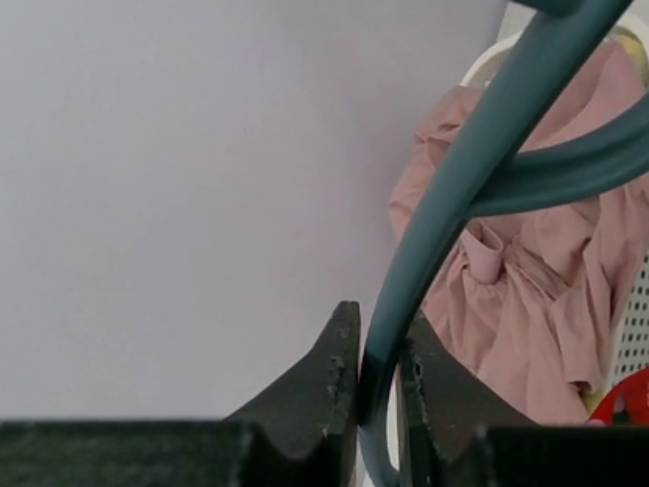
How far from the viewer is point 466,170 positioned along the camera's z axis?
77 millimetres

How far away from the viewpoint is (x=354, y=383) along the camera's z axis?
98 millimetres

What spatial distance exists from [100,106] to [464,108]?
1.026 ft

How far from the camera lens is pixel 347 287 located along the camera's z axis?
681 millimetres

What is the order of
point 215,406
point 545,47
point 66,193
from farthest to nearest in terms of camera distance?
point 215,406, point 66,193, point 545,47

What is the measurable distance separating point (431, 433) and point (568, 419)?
0.327 m

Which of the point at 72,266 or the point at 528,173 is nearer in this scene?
the point at 528,173

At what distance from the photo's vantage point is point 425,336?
11.5cm

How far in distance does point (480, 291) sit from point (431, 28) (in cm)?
33.5

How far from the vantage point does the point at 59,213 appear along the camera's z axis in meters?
0.546

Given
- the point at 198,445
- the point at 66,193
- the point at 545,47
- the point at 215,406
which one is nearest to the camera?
the point at 198,445

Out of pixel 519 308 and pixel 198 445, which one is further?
pixel 519 308

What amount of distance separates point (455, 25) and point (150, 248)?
40.5cm

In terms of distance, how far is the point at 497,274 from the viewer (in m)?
0.453

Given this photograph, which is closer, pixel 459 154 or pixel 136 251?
pixel 459 154

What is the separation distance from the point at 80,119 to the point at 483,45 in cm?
43.6

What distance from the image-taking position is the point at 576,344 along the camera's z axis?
357 millimetres

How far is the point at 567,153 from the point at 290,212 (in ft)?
1.825

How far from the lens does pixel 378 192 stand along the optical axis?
670 mm

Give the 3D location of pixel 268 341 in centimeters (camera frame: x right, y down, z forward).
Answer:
(-6.0, 10.3, 65.6)

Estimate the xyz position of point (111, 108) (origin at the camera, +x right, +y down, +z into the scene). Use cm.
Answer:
(-18.5, -11.9, 54.3)

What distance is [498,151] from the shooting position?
7.3 cm

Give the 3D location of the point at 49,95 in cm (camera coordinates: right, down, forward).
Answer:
(-22.8, -12.4, 52.2)
